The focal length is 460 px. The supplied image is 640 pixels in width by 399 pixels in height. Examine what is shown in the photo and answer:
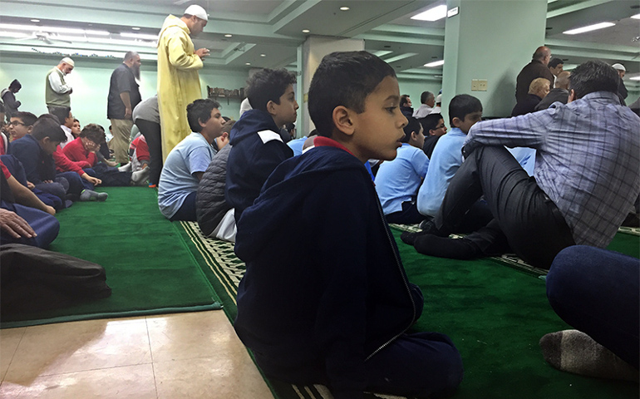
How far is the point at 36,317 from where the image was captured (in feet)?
4.95

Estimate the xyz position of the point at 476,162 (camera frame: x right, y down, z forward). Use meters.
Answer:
(0.76, -0.18, 2.21)

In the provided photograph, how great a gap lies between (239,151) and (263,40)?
778 cm

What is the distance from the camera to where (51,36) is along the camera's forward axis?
11.2m

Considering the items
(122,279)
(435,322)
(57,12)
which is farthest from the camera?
(57,12)

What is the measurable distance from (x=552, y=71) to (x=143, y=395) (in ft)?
17.8

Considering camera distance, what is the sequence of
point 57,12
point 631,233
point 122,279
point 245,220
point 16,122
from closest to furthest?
point 245,220, point 122,279, point 631,233, point 16,122, point 57,12

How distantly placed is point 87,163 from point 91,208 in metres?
1.61

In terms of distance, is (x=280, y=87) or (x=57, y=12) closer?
(x=280, y=87)

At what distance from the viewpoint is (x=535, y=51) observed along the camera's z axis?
17.3 ft

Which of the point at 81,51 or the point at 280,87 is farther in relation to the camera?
the point at 81,51

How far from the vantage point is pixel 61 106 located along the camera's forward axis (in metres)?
6.87

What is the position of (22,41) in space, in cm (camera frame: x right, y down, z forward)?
(-756, -403, 1160)

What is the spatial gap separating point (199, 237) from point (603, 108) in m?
2.18

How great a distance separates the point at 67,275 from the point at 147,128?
3.34m

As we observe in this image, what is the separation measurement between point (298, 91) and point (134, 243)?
7.48 metres

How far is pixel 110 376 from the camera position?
1.18 m

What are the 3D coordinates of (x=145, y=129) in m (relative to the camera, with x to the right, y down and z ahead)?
(-1.79, -0.72, 4.68)

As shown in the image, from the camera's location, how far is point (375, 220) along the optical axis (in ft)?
3.17

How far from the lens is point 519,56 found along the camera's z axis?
17.3 feet

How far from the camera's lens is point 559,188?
5.95 ft

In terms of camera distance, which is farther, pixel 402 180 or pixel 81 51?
pixel 81 51

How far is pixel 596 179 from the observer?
1749mm
